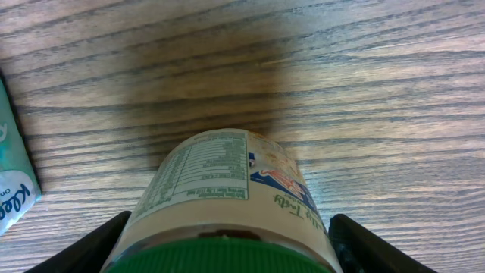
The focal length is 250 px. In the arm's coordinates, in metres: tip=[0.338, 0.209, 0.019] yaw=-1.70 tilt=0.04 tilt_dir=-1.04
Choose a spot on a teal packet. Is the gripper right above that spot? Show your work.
Teal packet: at (19, 185)
Going straight down, the gripper lands at: (238, 188)
Offset right in the image: about -0.091 m
Offset up in the image: about 0.010 m
Image right, in the arm's axes = (cos(yaw), sin(yaw)) = (cos(-1.70), sin(-1.70)) = (-0.129, -0.992)
Image up, in the arm's axes = (-sin(yaw), cos(yaw)) = (0.992, -0.129)
Move = offset right * image right + offset up * image up = -0.091 * (-0.129, -0.992) + 0.010 * (0.992, -0.129) = (0.022, 0.089) m
Goal = tip + move = (0.338, 0.209) + (0.022, 0.089) = (0.360, 0.298) m
Distance to move = sqrt(0.022^2 + 0.089^2) = 0.092 m
Lined up (within 0.02 m)? 0.092 >= 0.02, so no
